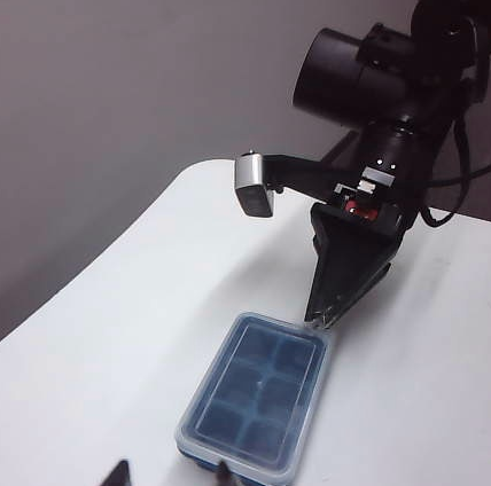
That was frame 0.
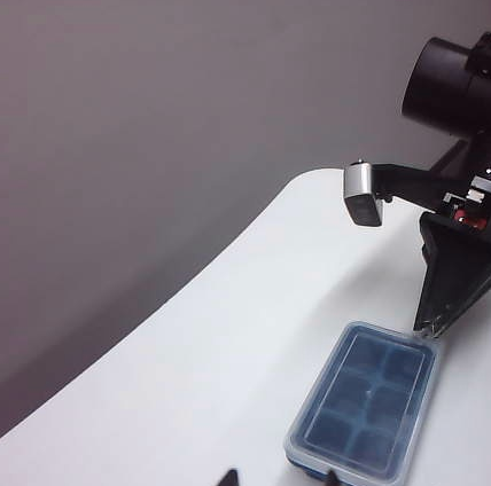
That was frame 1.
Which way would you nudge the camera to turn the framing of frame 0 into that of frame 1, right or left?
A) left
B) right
A) left
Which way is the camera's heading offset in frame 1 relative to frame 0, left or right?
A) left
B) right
A) left
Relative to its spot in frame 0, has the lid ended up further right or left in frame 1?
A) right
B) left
A) right
